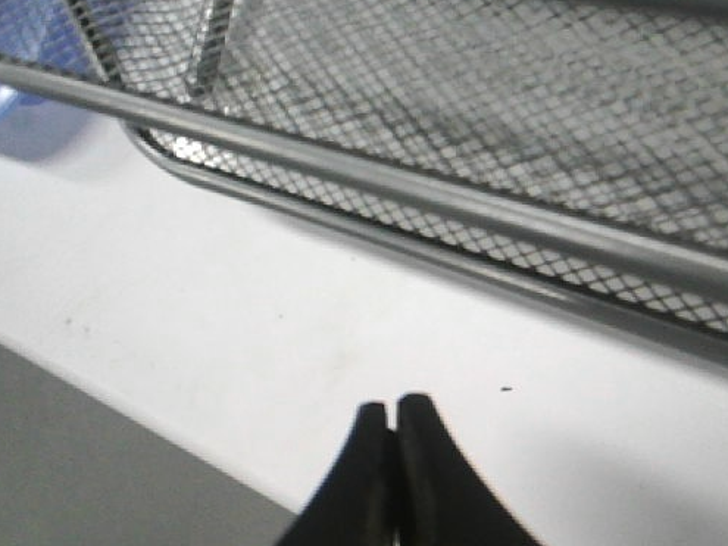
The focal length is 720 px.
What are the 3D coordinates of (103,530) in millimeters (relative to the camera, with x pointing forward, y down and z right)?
(1160, 400, -405)

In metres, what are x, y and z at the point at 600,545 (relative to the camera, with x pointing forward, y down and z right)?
(0.189, 0.071, 0.062)

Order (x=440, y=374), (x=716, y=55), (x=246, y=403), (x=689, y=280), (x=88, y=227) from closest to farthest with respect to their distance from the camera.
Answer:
1. (x=689, y=280)
2. (x=716, y=55)
3. (x=440, y=374)
4. (x=246, y=403)
5. (x=88, y=227)

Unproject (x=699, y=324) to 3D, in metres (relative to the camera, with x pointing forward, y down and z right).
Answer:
(0.146, 0.010, 0.068)

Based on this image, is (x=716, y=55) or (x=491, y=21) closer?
(x=716, y=55)

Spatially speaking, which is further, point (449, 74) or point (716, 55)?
point (449, 74)

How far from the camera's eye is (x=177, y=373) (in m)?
0.26

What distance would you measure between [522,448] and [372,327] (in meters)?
0.06

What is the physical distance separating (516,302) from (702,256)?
0.12 meters

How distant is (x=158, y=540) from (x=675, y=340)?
1.09m

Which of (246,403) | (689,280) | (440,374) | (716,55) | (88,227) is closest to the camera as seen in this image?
(689,280)

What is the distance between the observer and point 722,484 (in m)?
0.18

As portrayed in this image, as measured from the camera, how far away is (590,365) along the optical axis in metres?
0.20

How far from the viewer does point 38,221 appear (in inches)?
11.90

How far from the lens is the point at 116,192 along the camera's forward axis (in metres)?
0.29

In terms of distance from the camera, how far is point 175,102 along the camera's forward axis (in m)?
0.14

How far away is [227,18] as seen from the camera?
0.27 metres

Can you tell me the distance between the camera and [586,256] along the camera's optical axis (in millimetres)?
106

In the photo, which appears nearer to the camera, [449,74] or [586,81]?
[586,81]

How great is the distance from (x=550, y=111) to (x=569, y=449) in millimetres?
95

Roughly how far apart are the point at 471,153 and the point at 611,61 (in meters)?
0.05

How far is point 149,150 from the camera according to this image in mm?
214

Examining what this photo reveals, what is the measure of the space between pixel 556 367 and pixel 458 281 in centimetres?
3.9
